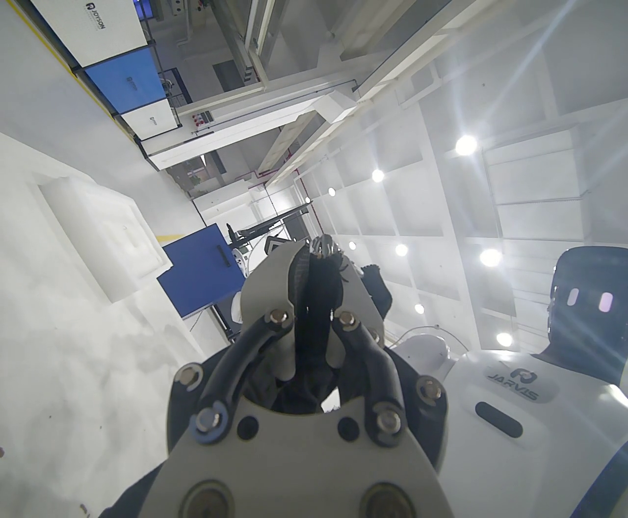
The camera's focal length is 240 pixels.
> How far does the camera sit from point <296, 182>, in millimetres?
The depth is 7870 millimetres.
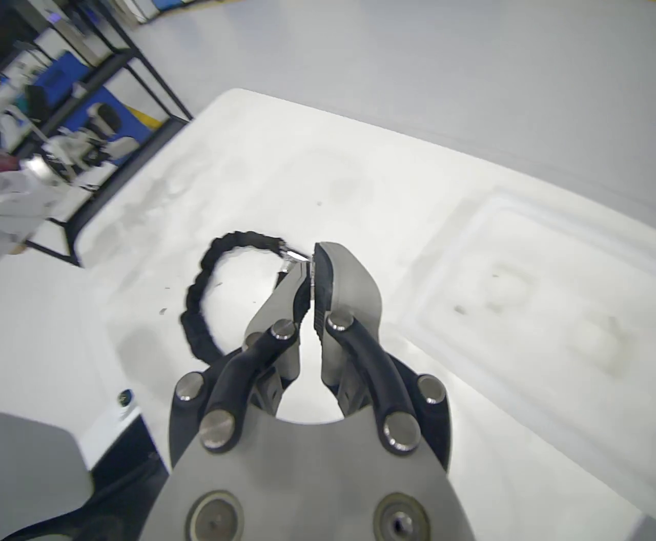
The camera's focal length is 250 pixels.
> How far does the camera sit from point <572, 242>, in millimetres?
The depth is 222 millimetres.
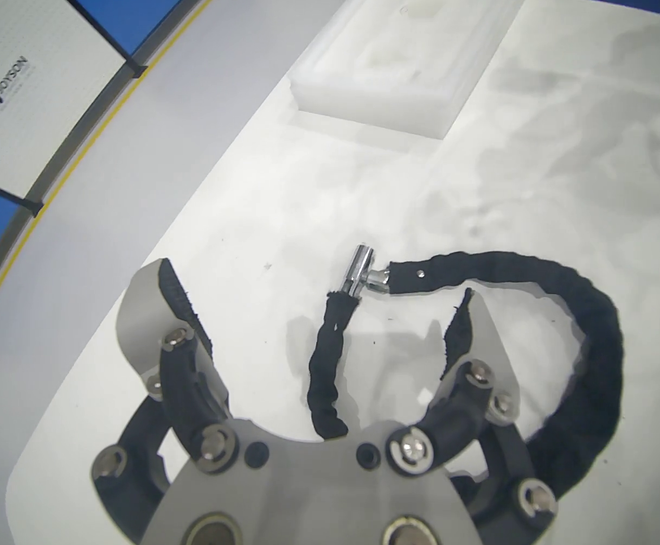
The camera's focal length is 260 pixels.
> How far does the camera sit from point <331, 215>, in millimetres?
The depth is 285 millimetres.
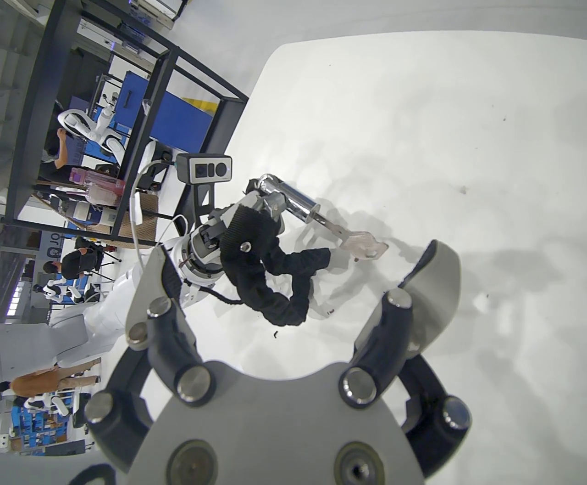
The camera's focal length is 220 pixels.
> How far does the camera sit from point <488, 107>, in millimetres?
The depth is 214 millimetres.
